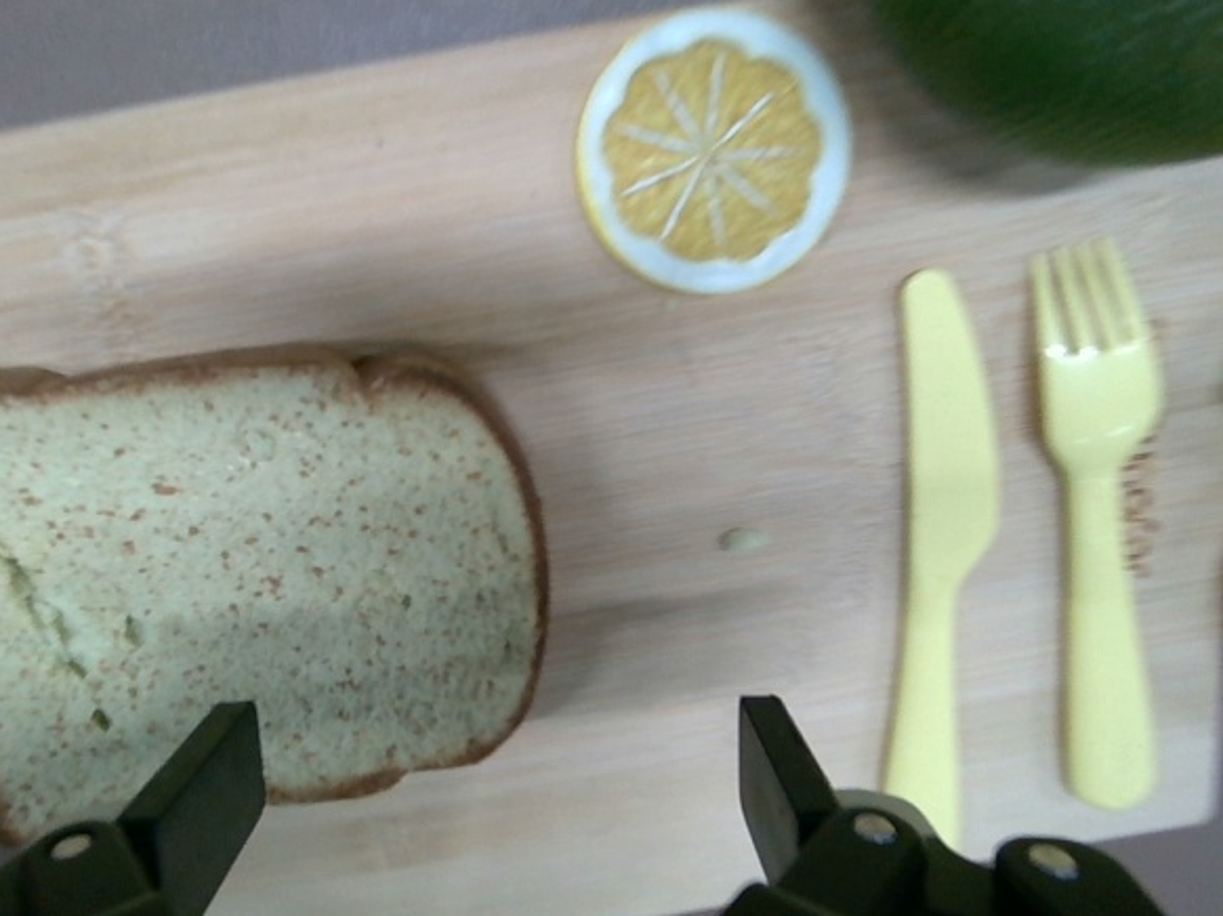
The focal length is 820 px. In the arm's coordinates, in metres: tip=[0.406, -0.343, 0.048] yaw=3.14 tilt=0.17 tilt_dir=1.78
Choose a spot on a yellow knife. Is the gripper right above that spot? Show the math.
Yellow knife: pixel (950, 433)
Where the gripper would land: (503, 643)
Offset right in the image ≈ 0.108 m
Offset up in the image ≈ 0.043 m
Image right, in the arm's axes = (cos(yaw), sin(yaw)) = (cos(3.14), sin(3.14)) = (-1.000, 0.002)
Image up, in the arm's axes = (-sin(yaw), cos(yaw)) = (-0.002, -1.000)
Move = offset right × image right + offset up × image up = 0.108 × (-1.000, 0.002) + 0.043 × (-0.002, -1.000) = (-0.108, -0.043) m
New position = tip + move = (0.406, -0.343) + (-0.108, -0.043) = (0.298, -0.386) m
Distance to move = √((-0.108)² + (-0.043)²) = 0.116 m
Lined up (within 0.02 m)? 0.116 ≥ 0.02, so no
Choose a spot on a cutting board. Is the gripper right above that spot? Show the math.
Cutting board: pixel (389, 202)
Where the gripper would land: (503, 643)
Offset right in the image ≈ -0.022 m
Offset up in the image ≈ 0.098 m
Image right, in the arm's axes = (cos(yaw), sin(yaw)) = (cos(3.14), sin(3.14)) = (-1.000, 0.002)
Image up, in the arm's axes = (-sin(yaw), cos(yaw)) = (-0.002, -1.000)
Move = offset right × image right + offset up × image up = -0.022 × (-1.000, 0.002) + 0.098 × (-0.002, -1.000) = (0.022, -0.098) m
New position = tip + move = (0.406, -0.343) + (0.022, -0.098) = (0.428, -0.441) m
Distance to move = √(0.022² + (-0.098)²) = 0.100 m
Lined up (within 0.02 m)? 0.100 ≥ 0.02, so no
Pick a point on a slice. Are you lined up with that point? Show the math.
Slice: pixel (711, 164)
Where the gripper would land: (503, 643)
Offset right in the image ≈ 0.046 m
Offset up in the image ≈ 0.105 m
Image right, in the arm's axes = (cos(yaw), sin(yaw)) = (cos(3.14), sin(3.14)) = (-1.000, 0.002)
Image up, in the arm's axes = (-sin(yaw), cos(yaw)) = (-0.002, -1.000)
Move = offset right × image right + offset up × image up = 0.046 × (-1.000, 0.002) + 0.105 × (-0.002, -1.000) = (-0.046, -0.105) m
New position = tip + move = (0.406, -0.343) + (-0.046, -0.105) = (0.360, -0.448) m
Distance to move = √((-0.046)² + (-0.105)²) = 0.115 m
Lined up (within 0.02 m)? 0.115 ≥ 0.02, so no
